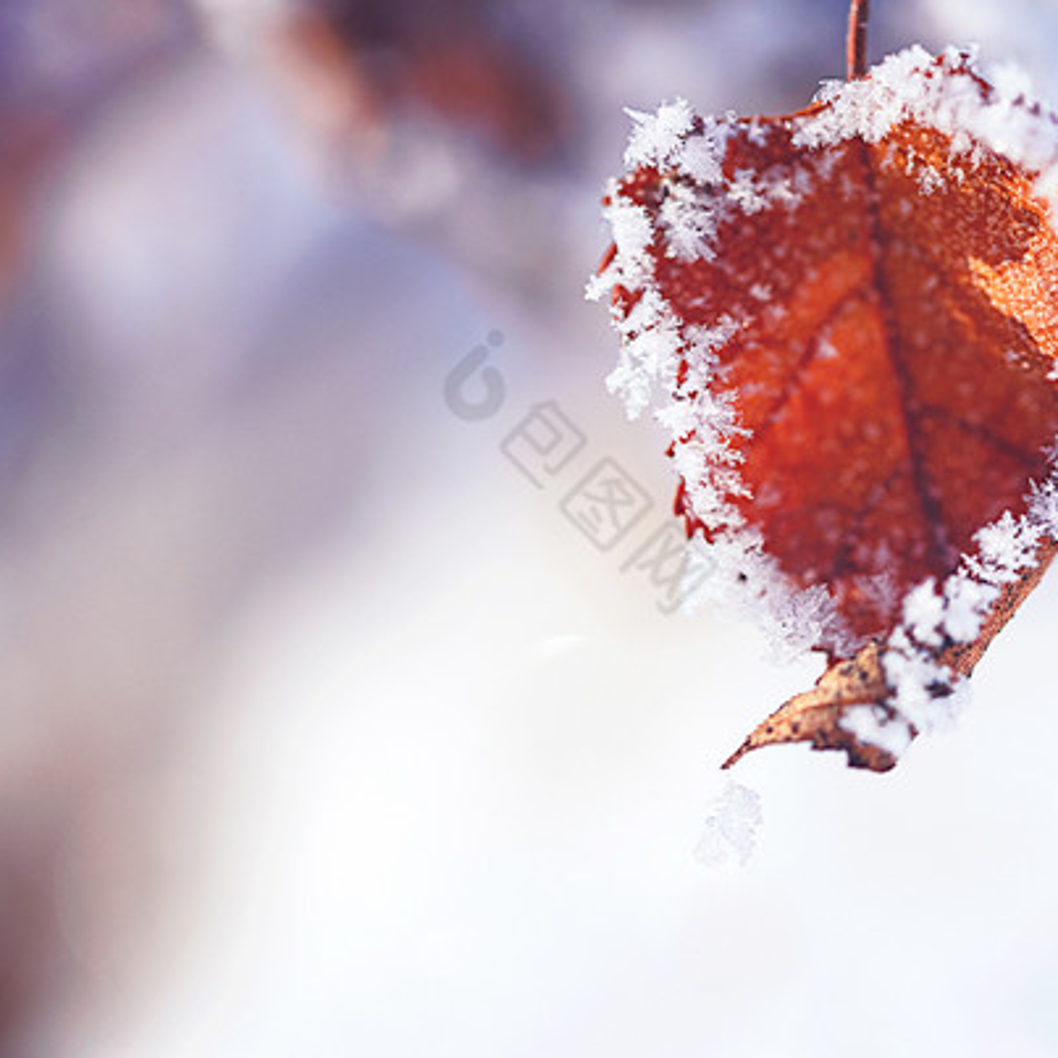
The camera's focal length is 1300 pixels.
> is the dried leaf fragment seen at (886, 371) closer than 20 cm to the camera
Yes.
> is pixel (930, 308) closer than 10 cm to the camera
Yes.
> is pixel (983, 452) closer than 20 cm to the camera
Yes.
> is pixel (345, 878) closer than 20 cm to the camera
Yes.
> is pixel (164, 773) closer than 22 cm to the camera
Yes.
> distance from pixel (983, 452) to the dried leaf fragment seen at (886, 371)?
Around 0.7 cm.
